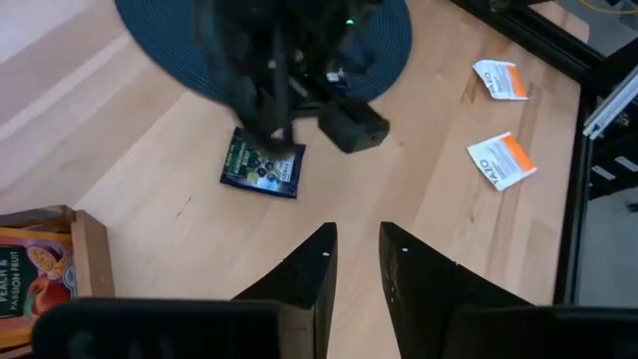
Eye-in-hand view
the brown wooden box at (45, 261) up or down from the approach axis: down
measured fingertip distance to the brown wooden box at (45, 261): 21.9cm
